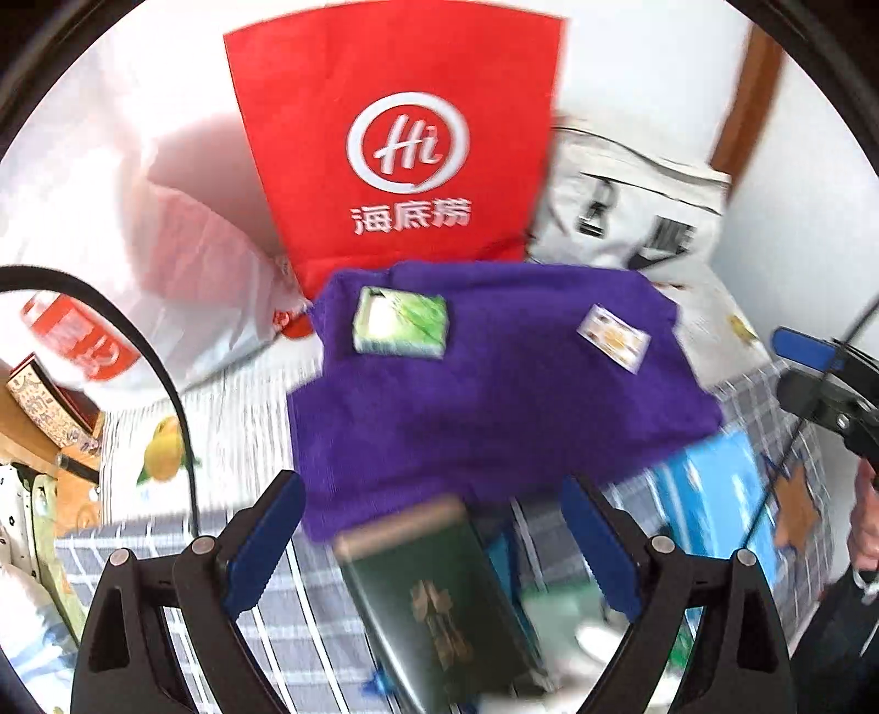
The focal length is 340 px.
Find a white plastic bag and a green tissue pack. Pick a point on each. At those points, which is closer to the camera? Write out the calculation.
White plastic bag: pixel (202, 263), depth ≈ 19.5 cm
Green tissue pack: pixel (401, 323), depth ≈ 27.3 cm
Comparison: 19.5 < 27.3
Closer to the camera: white plastic bag
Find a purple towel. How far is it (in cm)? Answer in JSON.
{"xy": [523, 405], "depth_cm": 27.0}
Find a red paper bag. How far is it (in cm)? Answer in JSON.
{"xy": [398, 124], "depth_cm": 18.1}
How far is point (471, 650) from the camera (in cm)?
13.8
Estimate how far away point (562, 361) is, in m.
0.294
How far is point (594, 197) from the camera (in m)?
0.276
